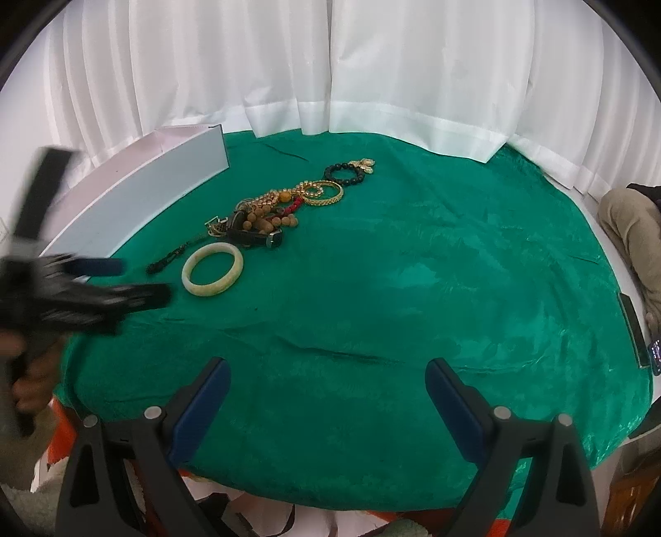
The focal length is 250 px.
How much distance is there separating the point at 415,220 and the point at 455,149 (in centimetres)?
33.3

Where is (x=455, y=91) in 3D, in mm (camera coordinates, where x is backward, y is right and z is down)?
(-390, 284, -427)

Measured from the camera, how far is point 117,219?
28.4 cm

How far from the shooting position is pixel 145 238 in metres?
0.314

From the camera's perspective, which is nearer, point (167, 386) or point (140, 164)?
point (167, 386)

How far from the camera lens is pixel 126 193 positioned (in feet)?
0.919

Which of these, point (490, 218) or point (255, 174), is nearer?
point (490, 218)

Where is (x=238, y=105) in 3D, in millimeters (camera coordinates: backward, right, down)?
(-544, -247, -495)

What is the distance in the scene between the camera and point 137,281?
258 mm

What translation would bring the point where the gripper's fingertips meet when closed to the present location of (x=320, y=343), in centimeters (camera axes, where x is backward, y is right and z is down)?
(-8.6, -0.7, 1.5)

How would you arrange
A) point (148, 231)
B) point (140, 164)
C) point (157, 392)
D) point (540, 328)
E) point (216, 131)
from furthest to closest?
point (140, 164) > point (216, 131) > point (148, 231) > point (540, 328) > point (157, 392)

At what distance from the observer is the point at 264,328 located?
224mm

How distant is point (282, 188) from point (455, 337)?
1.064ft

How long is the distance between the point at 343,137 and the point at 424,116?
20.1 cm

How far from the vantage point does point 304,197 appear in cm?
35.4

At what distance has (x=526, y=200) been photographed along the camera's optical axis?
385mm

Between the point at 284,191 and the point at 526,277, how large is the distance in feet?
1.195

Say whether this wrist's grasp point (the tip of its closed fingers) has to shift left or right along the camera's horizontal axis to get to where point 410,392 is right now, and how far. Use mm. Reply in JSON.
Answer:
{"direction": "right", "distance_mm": 66}

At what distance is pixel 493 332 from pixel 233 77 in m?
0.778

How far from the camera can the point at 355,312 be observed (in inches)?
9.25

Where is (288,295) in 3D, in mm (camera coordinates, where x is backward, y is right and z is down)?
(-247, -38, 12)

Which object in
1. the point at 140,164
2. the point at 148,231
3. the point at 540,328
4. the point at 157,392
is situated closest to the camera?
the point at 157,392

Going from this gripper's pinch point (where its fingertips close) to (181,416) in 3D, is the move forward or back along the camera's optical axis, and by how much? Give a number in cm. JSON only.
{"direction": "back", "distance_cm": 6.7}

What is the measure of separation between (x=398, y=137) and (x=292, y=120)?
10.96 inches

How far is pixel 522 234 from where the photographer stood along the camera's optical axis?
0.315 meters

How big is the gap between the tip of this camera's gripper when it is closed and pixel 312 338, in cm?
9.1
